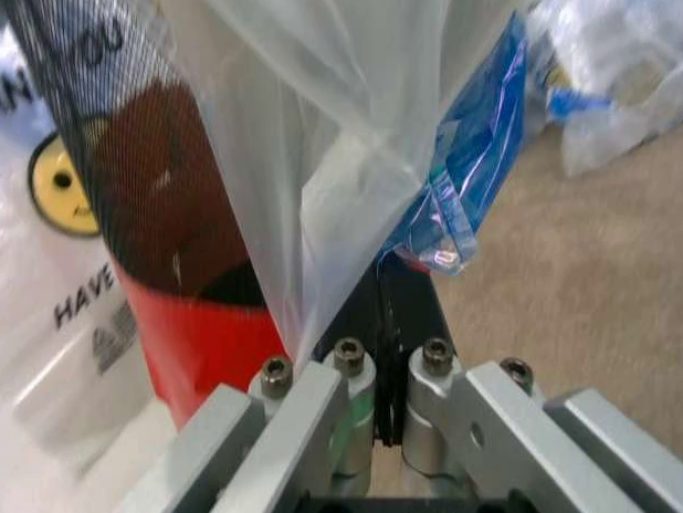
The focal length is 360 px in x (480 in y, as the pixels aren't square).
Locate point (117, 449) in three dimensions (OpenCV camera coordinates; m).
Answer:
(-0.244, 0.158, 0.385)

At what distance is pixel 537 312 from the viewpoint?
54.0 cm

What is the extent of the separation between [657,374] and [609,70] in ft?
1.584

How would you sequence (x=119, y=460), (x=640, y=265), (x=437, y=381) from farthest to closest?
(x=640, y=265) > (x=119, y=460) > (x=437, y=381)

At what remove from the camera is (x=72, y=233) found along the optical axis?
35.2 cm

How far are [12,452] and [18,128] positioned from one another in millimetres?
223

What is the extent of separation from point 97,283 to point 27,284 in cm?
5.6

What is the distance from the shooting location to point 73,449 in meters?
0.355

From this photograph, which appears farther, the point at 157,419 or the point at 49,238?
the point at 157,419

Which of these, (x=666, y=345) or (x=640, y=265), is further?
(x=640, y=265)

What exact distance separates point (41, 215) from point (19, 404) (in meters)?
0.133

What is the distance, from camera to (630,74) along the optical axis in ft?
2.191

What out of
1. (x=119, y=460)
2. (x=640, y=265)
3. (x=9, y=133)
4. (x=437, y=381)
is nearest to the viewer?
(x=437, y=381)

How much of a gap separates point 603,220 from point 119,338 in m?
0.715

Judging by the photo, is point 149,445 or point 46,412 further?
point 149,445

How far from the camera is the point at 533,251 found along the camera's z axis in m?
0.626

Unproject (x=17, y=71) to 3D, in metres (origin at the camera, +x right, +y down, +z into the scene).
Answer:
(-0.305, -0.130, 0.334)

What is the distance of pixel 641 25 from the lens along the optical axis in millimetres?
655

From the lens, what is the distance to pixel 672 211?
538 mm

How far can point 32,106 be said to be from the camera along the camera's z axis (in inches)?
13.38

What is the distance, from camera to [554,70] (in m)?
0.730

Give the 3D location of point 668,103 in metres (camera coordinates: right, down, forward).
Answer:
(0.545, -0.191, 0.600)

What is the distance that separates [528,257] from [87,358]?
0.645m
